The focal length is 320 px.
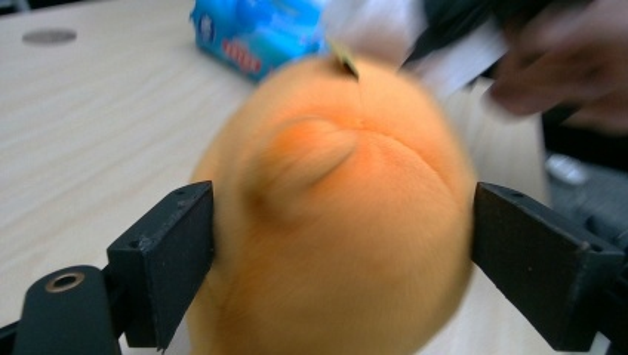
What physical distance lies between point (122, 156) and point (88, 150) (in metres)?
0.025

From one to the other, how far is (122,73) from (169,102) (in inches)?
3.01

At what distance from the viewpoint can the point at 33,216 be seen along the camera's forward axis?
7.16 inches

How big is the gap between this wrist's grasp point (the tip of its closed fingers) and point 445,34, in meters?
0.075

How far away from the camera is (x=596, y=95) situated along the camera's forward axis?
17.4 cm

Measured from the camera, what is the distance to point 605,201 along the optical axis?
1298 millimetres

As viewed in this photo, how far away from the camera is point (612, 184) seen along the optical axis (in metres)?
1.393

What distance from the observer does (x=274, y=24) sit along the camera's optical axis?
30.1 centimetres

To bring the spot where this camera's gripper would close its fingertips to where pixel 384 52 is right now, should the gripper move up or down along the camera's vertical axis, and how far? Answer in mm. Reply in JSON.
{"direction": "up", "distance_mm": 54}

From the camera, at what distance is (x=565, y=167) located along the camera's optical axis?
4.448ft

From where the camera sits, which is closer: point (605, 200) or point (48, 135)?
point (48, 135)

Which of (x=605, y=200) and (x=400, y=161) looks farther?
(x=605, y=200)

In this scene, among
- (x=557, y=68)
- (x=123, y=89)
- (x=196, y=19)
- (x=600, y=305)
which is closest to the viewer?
(x=600, y=305)

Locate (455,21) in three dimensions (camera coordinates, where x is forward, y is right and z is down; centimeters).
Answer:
(12.2, 5.4, -6.0)

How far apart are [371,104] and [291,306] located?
5.6 centimetres

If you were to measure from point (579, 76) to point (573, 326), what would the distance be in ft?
0.520

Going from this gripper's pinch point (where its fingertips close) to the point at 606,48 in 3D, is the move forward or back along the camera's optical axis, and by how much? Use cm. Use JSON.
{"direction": "forward", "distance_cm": 3.5}

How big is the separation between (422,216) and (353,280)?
2.4cm

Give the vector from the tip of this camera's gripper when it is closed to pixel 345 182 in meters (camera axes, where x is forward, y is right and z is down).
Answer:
(-0.036, -0.002, -0.006)

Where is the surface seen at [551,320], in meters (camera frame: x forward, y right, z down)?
(0.069, 0.051, 0.031)

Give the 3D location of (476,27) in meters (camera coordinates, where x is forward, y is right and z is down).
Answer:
(0.126, 0.064, -0.060)

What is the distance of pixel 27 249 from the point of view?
0.166 meters

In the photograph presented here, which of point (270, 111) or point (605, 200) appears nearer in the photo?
point (270, 111)

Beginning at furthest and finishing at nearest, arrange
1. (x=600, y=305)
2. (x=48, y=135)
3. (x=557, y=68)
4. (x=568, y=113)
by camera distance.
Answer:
(x=48, y=135) → (x=568, y=113) → (x=557, y=68) → (x=600, y=305)

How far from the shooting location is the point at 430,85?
13.1 cm

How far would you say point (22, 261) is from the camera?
6.37 inches

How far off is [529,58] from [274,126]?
139 millimetres
